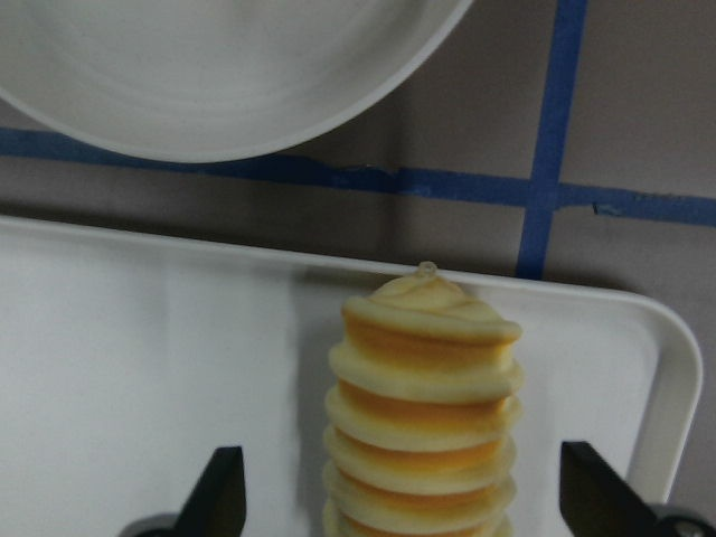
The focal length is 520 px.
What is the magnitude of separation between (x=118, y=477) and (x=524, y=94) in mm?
218

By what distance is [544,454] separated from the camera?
7.98 inches

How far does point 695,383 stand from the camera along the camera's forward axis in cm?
18.3

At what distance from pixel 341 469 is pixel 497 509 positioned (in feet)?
0.168

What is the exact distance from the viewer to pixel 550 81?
0.174 metres

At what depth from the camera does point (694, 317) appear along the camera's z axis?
190 mm

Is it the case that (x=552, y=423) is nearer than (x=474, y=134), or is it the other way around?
(x=474, y=134)

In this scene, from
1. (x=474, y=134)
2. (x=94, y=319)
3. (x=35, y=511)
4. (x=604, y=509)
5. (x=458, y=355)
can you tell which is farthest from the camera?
(x=35, y=511)

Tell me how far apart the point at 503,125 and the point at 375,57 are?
0.165 ft

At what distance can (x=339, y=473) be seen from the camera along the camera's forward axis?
176 mm

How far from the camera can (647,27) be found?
0.169 m

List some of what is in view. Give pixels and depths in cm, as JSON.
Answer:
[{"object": "loaf", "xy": [425, 403], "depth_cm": 15.4}]

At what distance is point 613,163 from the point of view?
0.179 m

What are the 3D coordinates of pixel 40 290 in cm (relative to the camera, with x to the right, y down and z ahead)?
(-12.4, 1.0, 19.7)

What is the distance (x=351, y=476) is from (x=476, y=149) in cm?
11.8

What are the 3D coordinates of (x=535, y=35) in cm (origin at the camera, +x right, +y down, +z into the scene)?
(5.6, -7.6, 17.1)

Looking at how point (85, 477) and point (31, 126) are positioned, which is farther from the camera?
point (85, 477)

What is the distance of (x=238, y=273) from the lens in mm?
192
